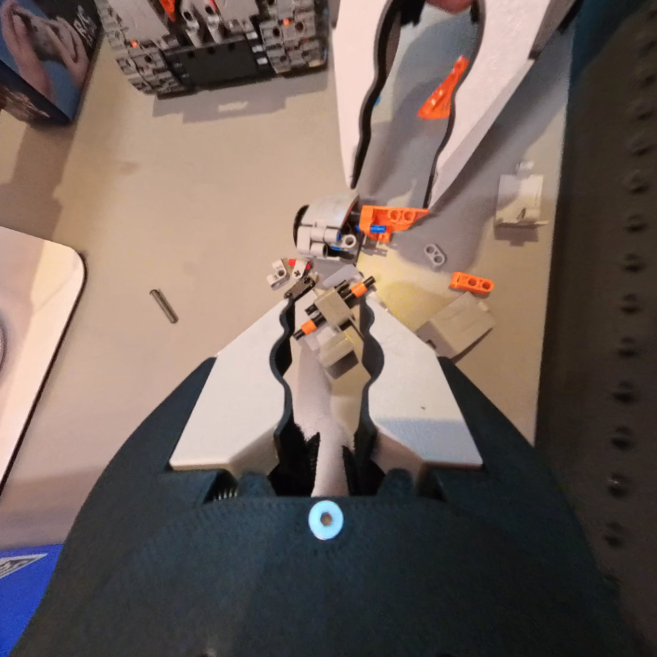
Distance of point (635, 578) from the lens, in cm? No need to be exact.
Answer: 12 cm or so.
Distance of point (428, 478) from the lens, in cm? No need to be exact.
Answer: 6 cm or so.
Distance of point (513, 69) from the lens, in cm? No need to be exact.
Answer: 11 cm or so.
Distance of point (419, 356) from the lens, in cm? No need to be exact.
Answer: 9 cm or so.
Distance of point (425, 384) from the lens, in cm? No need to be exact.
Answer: 8 cm or so.
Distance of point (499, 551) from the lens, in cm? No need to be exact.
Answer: 5 cm or so.
